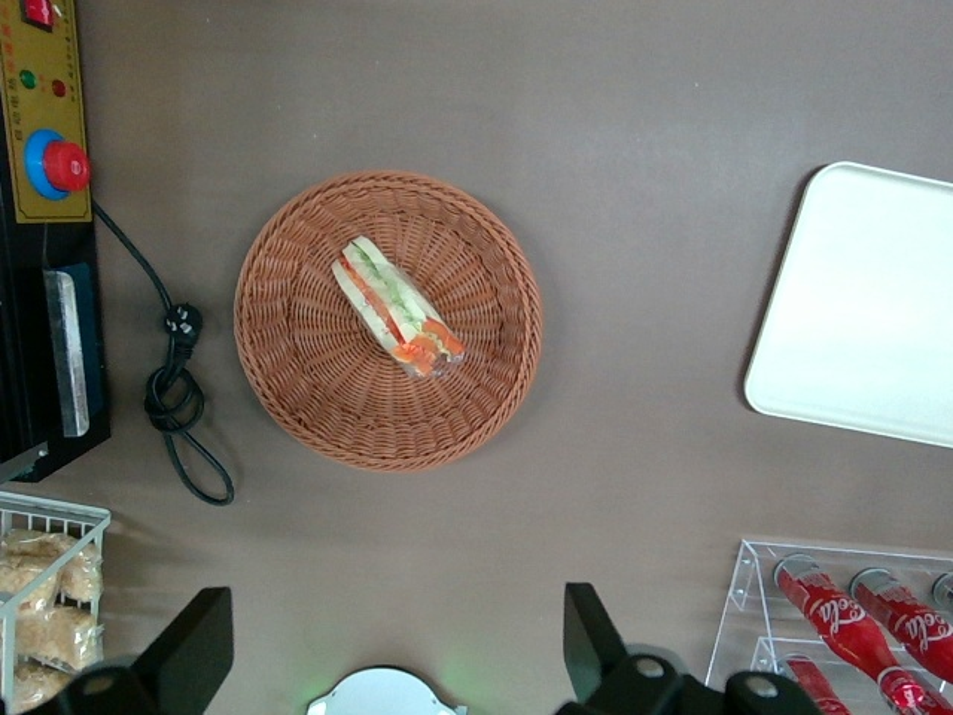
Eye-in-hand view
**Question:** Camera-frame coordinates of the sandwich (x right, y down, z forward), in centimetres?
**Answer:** (-7.3, -5.0, 49.4)

